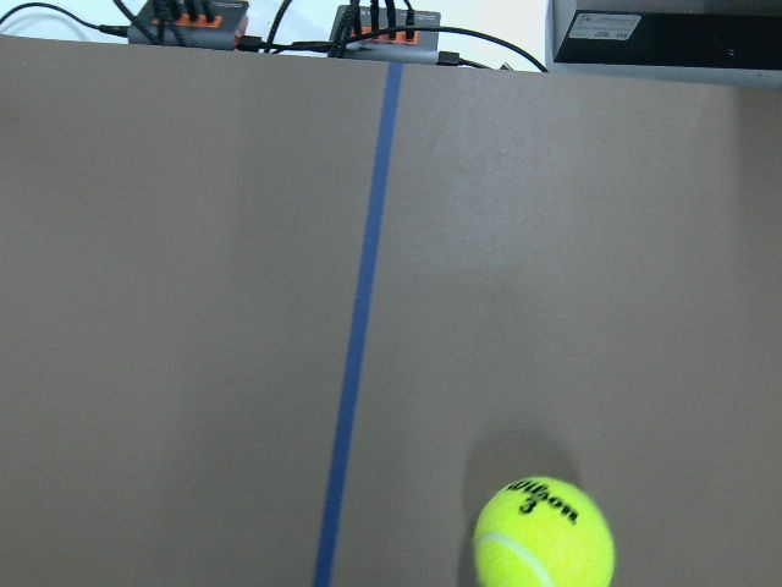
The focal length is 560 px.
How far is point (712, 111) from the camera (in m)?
0.336
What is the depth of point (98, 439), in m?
0.302
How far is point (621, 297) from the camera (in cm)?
31.2
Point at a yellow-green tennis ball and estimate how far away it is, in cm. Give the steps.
Pixel: (541, 535)
Edge pixels: (475, 531), (609, 531)
Size in the image = 609 - 475 = 134 px
True size ~ 5.9 cm
Distance from the camera = focal length * true size / size in the image = 560 * 5.9 / 134 = 24.7 cm
